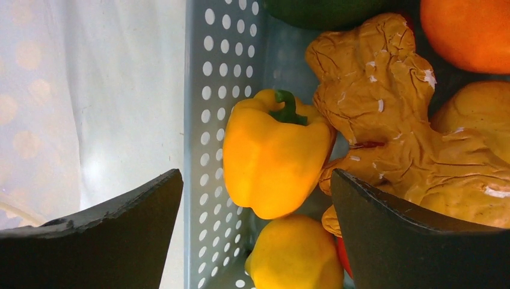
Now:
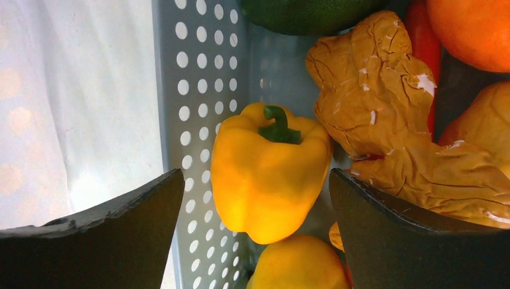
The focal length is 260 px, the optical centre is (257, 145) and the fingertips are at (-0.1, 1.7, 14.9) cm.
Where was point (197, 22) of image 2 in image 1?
[223, 10]
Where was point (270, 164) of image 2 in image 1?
[278, 143]
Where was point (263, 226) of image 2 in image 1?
[268, 201]
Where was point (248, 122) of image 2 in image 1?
[260, 105]
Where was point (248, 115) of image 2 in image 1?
[261, 99]
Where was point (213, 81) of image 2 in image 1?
[233, 66]
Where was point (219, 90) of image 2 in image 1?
[237, 75]
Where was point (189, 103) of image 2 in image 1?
[211, 84]
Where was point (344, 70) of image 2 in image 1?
[350, 63]
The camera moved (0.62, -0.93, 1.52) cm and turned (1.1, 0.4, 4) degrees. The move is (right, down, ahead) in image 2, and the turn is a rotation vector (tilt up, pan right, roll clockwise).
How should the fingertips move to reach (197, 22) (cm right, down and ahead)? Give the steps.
Same point in image 1: (223, 10)
Lens distortion: small
Without the rotation = (223, 10) rotated by (-1.1, -0.4, -4) degrees = (212, 19)
Shift in x = 212 - 197 = 15 px
Pixels from centre = 212 - 257 = -45 px
Depth = (focal length · move right - pixels from centre · move ahead) / shift = (260 · 0.62 - (-45) · 1.52) / 15 = (161.2 - (-68.4)) / 15 = 229.6 / 15 = 15.3 cm
Right of the camera = (x - centre x) · depth / focal length = (197 - 257) · 15.3 / 260 = -3.5 cm
Down from the camera = (y - centre y) · depth / focal length = (22 - 145) · 15.3 / 260 = -7.2 cm
Offset = (right, down, depth) - fingertips = (-3.5, -7.2, 15.3) - (-0.1, 1.7, 14.9) = (-3.4, -8.9, 0.4) cm
Between the fingers? no
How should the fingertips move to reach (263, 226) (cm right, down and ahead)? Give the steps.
Same point in image 1: (268, 201)
Lens distortion: small
Without the rotation = (268, 201) rotated by (-1.1, -0.4, -4) degrees = (270, 205)
Shift in y = 205 - 226 = -21 px
Pixels from centre = 205 - 145 = 60 px
Depth = (focal length · move down - pixels from centre · move ahead) / shift = (260 · (-0.93) - 60 · 1.52) / (-21) = (-241.8 - 91.2) / (-21) = -333 / (-21) = 15.9 cm
Right of the camera = (x - centre x) · depth / focal length = (263 - 257) · 15.9 / 260 = 0.4 cm
Down from the camera = (y - centre y) · depth / focal length = (226 - 145) · 15.9 / 260 = 5.0 cm
Offset = (right, down, depth) - fingertips = (0.4, 5.0, 15.9) - (-0.1, 1.7, 14.9) = (0.5, 3.3, 1.0) cm
Between the fingers? no
